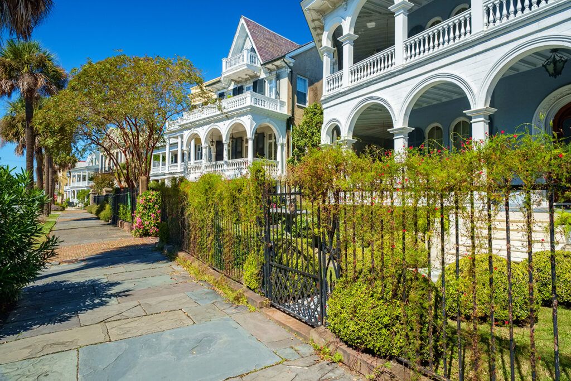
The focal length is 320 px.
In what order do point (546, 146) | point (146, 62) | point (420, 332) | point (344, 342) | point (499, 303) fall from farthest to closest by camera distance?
point (146, 62), point (499, 303), point (344, 342), point (420, 332), point (546, 146)

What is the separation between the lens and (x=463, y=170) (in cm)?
268

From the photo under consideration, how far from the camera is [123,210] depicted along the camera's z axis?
19.7 metres

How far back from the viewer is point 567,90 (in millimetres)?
9516

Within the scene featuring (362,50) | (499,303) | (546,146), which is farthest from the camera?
(362,50)

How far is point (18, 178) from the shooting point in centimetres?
567

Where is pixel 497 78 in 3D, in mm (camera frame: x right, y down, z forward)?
(5972, -3155, 8969)

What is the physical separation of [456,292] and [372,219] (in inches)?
42.5

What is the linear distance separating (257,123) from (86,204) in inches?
1645

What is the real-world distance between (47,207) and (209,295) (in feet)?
102

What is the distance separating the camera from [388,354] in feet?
11.0

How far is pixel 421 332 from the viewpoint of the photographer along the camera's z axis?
324 cm

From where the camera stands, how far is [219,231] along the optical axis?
24.7 ft

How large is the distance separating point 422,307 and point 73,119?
15.5 meters

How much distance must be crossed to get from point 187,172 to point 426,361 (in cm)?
2404

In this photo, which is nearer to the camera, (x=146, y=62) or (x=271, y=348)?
(x=271, y=348)

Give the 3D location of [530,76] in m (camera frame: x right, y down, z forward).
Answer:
(7.94, -3.69, 10.34)

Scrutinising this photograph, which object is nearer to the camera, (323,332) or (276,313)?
(323,332)

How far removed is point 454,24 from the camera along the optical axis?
10.3 m

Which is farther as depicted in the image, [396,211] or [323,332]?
[323,332]

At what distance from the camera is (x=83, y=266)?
30.5 feet

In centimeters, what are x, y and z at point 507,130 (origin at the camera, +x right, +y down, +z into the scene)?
(768, -206, 1101)

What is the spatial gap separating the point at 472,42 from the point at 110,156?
17.5m
